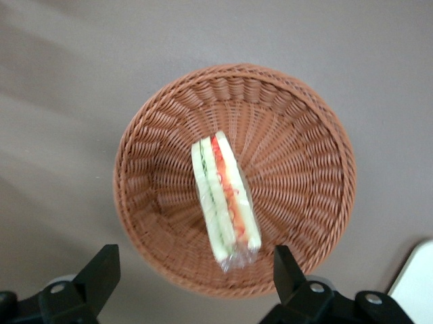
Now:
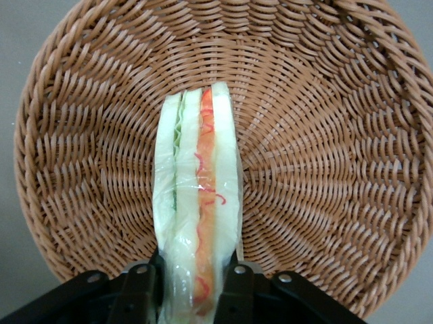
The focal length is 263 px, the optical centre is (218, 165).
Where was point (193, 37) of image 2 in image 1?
[200, 107]
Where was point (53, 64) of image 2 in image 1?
[131, 141]
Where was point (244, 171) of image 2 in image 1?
[245, 177]
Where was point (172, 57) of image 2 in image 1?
[190, 120]
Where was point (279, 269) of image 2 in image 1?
[279, 235]
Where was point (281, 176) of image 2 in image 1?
[266, 177]
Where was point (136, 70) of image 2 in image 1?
[170, 131]
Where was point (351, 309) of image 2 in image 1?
[322, 246]
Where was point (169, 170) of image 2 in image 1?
[205, 183]
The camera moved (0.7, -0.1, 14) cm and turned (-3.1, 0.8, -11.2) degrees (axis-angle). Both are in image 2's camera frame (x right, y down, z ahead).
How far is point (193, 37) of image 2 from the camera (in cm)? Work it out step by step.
Same point in image 1: (200, 107)
Lens distortion: small
With the camera's turn undone = (200, 107) rotated by (3.1, -0.8, 11.2) degrees = (209, 89)
Parallax in y = 89 - 37 = 52 px
Pixels from centre = 89 - 165 = -76 px
Depth = (focal length * move down - pixels from centre * move ahead) / parallax = (263 * (-0.1) - (-76) * 14) / 52 = (-26.3 - (-1064)) / 52 = 1037.7 / 52 = 20.0 cm
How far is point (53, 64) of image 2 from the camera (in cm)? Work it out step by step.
Same point in image 1: (131, 141)
Lens distortion: small
With the camera's turn undone = (131, 141) rotated by (3.1, -0.8, 11.2) degrees = (134, 109)
Parallax in x = 134 - 53 = 81 px
Pixels from centre = 134 - 218 = -84 px
Depth = (focal length * move right - pixels from centre * move ahead) / parallax = (263 * 0.7 - (-84) * 14) / 81 = (184.1 - (-1176)) / 81 = 1360.1 / 81 = 16.8 cm
